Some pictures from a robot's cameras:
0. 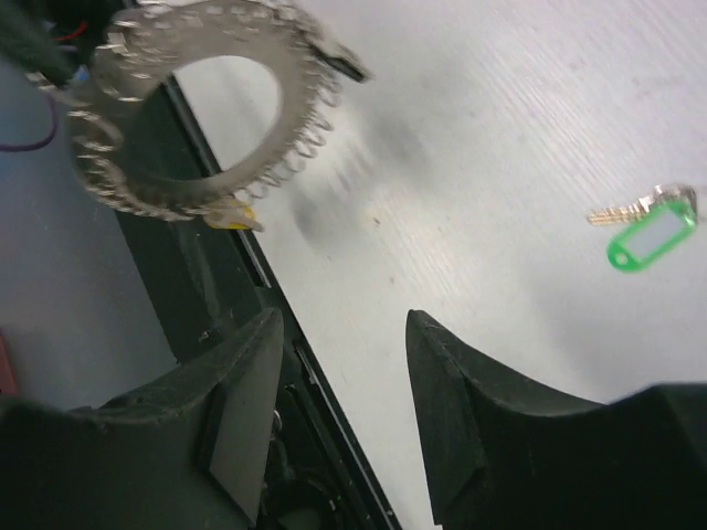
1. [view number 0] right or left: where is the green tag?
Right
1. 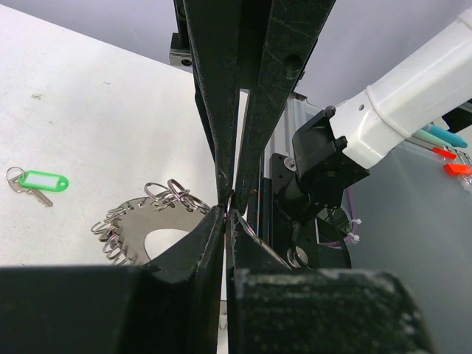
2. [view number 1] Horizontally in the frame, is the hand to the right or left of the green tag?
Right
